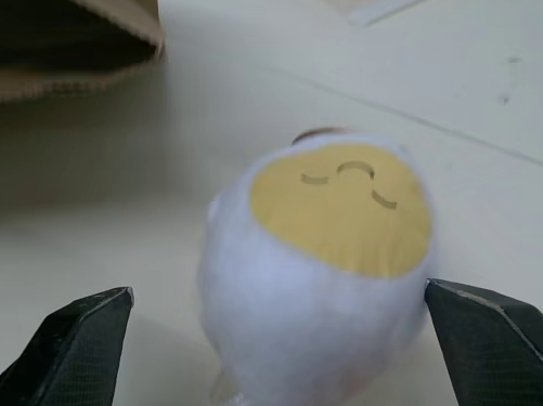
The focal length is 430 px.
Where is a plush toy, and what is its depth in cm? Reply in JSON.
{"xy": [317, 263], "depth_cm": 8.8}
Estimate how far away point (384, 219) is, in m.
0.099
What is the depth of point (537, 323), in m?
0.070
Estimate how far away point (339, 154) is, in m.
0.114
